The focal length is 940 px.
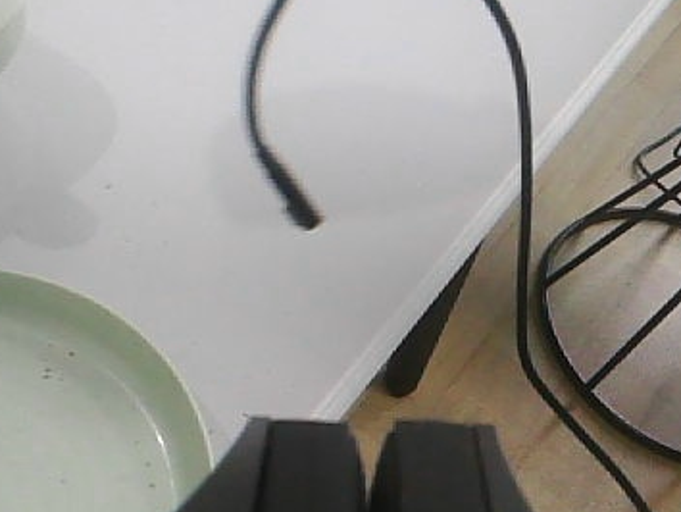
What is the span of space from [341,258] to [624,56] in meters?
0.259

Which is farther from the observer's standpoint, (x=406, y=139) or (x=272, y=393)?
(x=406, y=139)

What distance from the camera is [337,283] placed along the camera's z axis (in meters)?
0.424

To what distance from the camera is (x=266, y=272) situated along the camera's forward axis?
42.0 centimetres

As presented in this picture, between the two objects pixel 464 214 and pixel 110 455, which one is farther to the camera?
pixel 464 214

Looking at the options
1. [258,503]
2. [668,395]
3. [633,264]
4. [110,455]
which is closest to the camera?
[258,503]

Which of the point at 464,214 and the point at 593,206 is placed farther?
the point at 593,206

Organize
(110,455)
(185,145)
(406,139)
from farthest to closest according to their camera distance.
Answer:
(406,139) > (185,145) > (110,455)

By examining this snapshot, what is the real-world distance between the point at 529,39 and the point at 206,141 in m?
0.219

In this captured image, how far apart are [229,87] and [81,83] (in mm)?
71

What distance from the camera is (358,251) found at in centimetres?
43.8

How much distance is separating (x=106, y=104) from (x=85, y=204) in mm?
63

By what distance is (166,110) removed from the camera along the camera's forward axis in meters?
0.465

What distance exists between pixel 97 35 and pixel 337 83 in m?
0.124

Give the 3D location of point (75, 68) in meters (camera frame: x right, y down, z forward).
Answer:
(-0.129, -0.091, 0.468)

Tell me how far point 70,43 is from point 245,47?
87 mm

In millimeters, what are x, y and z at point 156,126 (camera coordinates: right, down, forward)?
(-88, -62, 458)

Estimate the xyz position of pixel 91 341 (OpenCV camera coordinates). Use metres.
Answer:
(-0.096, 0.033, 0.367)

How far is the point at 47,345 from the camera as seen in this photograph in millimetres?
367

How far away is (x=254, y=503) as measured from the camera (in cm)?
9.3

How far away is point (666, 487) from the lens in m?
1.312

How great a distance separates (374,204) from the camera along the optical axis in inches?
18.01

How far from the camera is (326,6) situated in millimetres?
536
